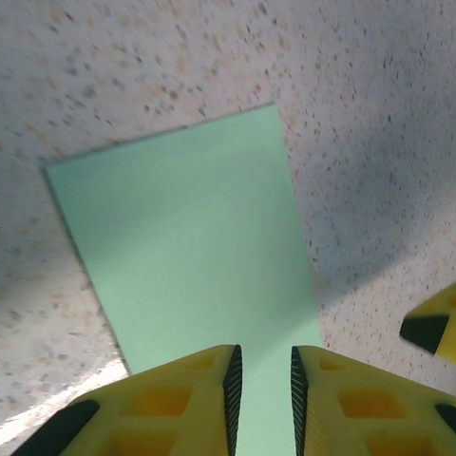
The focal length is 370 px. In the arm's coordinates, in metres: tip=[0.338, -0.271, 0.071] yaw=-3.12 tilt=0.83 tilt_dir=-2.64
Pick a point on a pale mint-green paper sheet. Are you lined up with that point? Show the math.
Pale mint-green paper sheet: pixel (183, 222)
Spot straight below the gripper: (155, 306)
Error right in the image: about 0.012 m
Error up in the image: about 0.030 m
Image right, in the arm's axes = (cos(yaw), sin(yaw)) = (cos(-3.12), sin(-3.12)) = (-1.000, -0.022)
Image up, in the arm's axes = (-sin(yaw), cos(yaw)) = (0.022, -1.000)
Move = error right * image right + error up * image up = 0.012 * (-1.000, -0.022) + 0.030 * (0.022, -1.000) = (-0.011, -0.030) m
Goal = tip + move = (0.338, -0.271) + (-0.011, -0.030) = (0.327, -0.301) m
Distance to move = sqrt((-0.011)^2 + (-0.030)^2) = 0.032 m
Lined up (within 0.02 m)? 0.032 >= 0.02, so no
